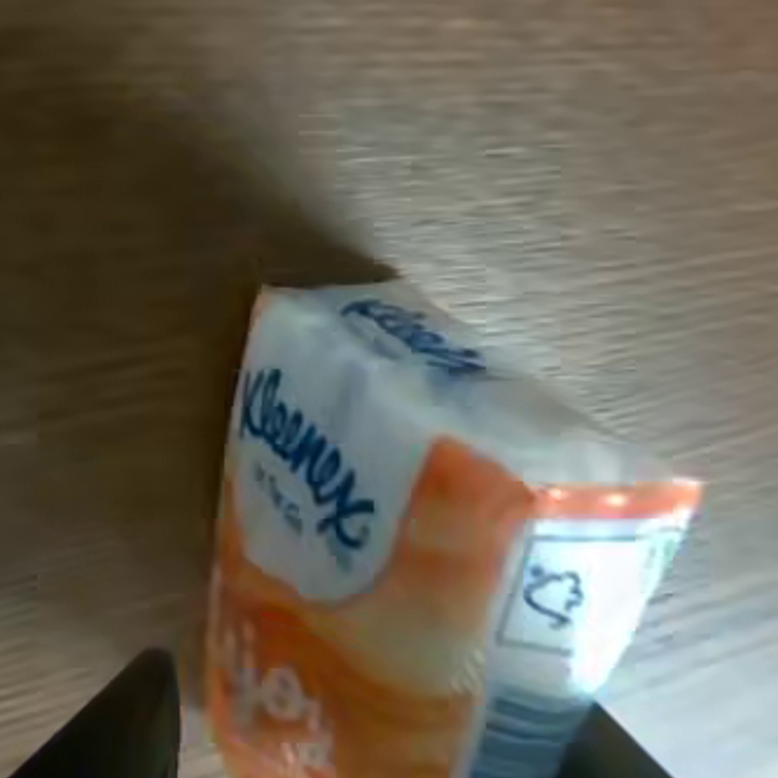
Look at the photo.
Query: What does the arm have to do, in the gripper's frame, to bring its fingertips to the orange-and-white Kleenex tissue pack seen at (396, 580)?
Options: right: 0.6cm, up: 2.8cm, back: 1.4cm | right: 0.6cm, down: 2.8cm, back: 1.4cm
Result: right: 0.6cm, up: 2.8cm, back: 1.4cm
